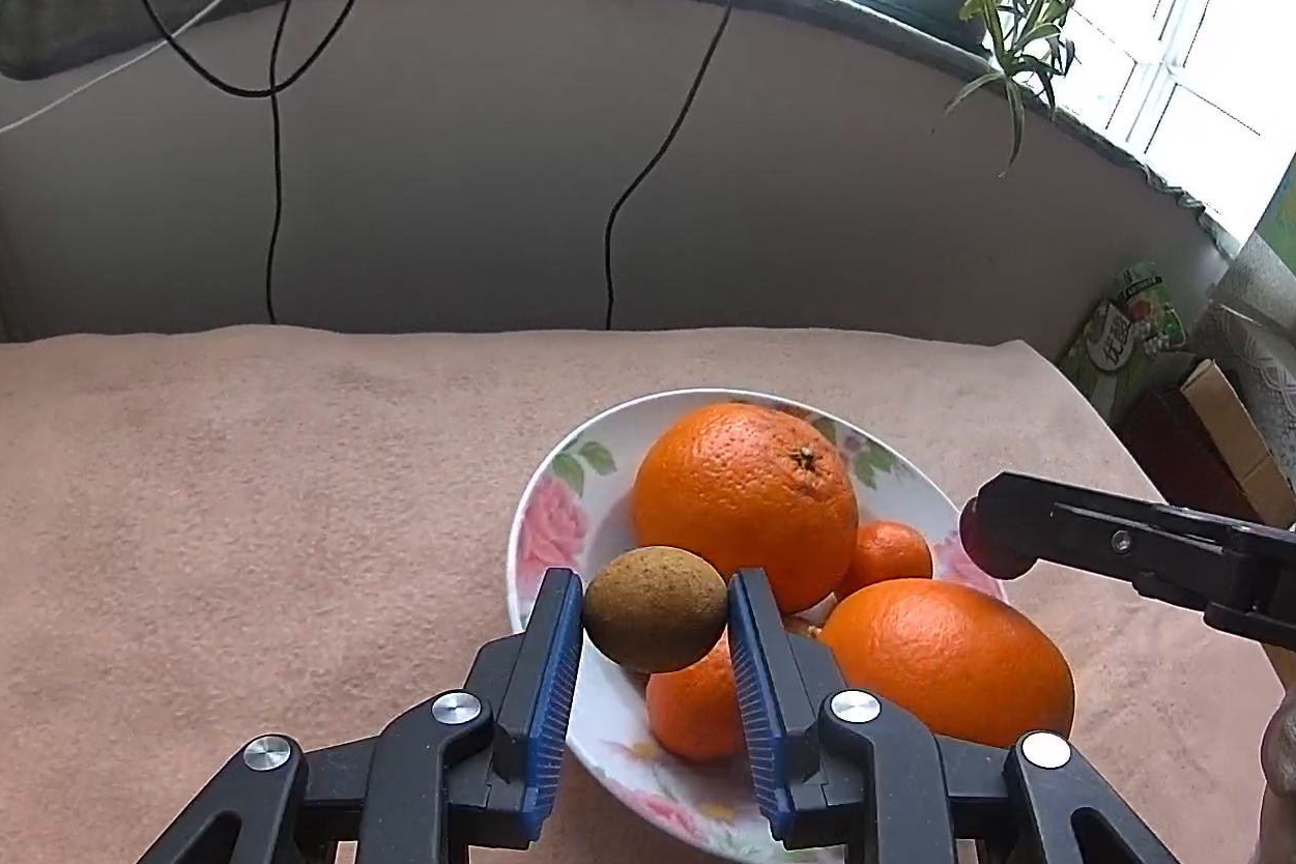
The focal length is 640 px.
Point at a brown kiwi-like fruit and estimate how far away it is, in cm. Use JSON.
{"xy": [655, 608], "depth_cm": 11.0}
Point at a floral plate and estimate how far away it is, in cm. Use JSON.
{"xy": [541, 502], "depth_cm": 19.2}
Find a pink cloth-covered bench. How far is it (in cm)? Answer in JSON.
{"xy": [149, 523], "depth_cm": 16.8}
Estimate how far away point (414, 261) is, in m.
0.39
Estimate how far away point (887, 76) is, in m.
0.40
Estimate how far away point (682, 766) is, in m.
0.15
